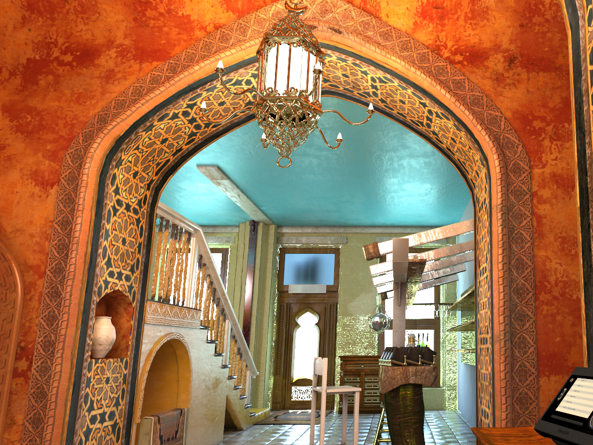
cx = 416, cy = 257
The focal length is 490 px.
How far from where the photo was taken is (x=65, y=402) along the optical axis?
4072 millimetres

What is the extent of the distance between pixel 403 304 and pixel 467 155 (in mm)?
2479

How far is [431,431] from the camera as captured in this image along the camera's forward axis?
28.2 feet

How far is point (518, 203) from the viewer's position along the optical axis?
14.7ft

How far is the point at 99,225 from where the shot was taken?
14.7ft

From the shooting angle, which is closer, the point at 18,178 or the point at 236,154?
the point at 18,178

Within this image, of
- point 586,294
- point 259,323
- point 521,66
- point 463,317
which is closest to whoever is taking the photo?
point 586,294

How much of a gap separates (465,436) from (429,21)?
626 cm

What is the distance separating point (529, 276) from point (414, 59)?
7.62 ft

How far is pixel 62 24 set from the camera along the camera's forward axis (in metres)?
4.61

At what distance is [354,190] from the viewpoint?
9.56m

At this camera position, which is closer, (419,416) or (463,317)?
(419,416)

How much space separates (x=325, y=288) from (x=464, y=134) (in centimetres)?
799

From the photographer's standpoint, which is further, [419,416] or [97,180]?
[419,416]

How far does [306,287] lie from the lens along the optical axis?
478 inches

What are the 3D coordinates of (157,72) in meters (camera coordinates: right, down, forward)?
(-2.43, -1.72, 4.59)

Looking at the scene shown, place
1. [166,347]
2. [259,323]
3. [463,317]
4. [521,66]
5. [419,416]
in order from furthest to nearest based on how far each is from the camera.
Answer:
[259,323], [463,317], [166,347], [419,416], [521,66]

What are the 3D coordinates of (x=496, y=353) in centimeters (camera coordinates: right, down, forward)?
(70, 82, 423)

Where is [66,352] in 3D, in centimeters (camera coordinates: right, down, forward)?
(-288, 78, 409)

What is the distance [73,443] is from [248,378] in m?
5.27

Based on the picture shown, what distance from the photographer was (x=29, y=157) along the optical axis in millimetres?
4423

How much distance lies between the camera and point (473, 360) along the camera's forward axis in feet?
29.4

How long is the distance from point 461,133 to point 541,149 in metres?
0.82
